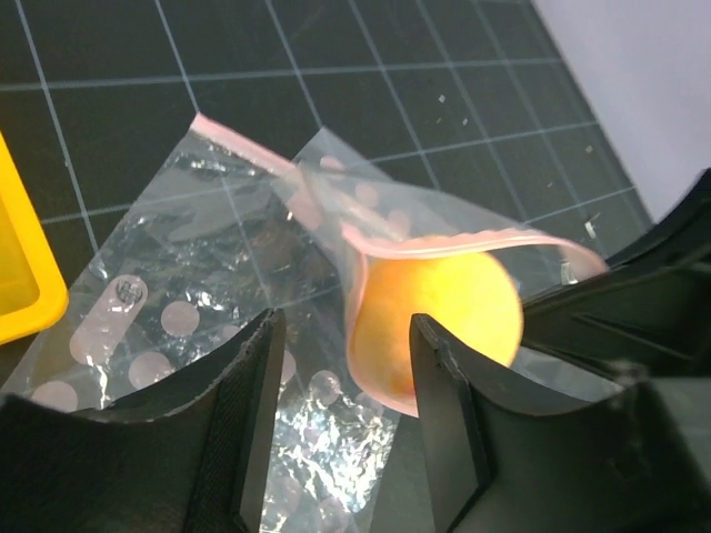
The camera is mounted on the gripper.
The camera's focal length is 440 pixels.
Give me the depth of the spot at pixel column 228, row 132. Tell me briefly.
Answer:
Maybe 0.373 m.
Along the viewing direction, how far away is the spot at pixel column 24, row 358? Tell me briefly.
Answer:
0.255 m or so.
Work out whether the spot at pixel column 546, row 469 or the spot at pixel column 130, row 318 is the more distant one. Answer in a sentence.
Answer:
My answer is the spot at pixel column 130, row 318.
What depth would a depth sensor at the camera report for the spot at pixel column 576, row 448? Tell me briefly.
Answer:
Roughly 0.046 m.
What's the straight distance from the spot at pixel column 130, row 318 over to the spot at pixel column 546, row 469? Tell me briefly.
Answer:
Estimated: 0.303 m.
